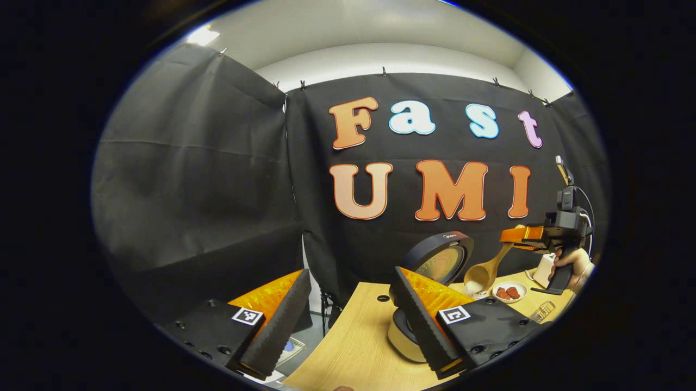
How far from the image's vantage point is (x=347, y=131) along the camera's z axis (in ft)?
2.754

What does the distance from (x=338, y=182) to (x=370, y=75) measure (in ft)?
2.511

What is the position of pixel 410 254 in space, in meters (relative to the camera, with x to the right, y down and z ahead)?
(0.118, 0.126, 0.300)

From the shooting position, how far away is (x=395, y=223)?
2.572 ft

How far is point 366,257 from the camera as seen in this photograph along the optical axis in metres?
0.865

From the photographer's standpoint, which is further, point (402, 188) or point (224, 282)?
point (402, 188)

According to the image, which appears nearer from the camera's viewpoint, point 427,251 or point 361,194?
point 427,251

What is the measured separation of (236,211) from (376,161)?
0.659m

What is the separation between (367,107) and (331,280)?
1.171 meters

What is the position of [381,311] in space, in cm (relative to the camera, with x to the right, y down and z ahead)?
(12.9, 52.4, 54.5)

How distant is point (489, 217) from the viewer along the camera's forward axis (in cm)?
64.5

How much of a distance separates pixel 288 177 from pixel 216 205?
484mm

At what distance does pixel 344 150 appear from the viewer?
85.2cm

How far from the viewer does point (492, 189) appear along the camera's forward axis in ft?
2.081

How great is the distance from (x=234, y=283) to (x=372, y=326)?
0.536 meters

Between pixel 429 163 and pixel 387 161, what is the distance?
194mm

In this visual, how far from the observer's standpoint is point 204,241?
39.8 centimetres

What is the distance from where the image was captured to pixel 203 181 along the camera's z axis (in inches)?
17.01

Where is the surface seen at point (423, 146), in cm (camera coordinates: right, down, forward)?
(35.0, -26.6, 73.0)

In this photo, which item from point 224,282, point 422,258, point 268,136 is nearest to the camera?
point 422,258

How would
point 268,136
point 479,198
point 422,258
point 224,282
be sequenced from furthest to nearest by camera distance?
point 268,136 → point 479,198 → point 224,282 → point 422,258

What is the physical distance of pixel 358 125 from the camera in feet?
2.710

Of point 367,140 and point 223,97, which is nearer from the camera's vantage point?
point 223,97
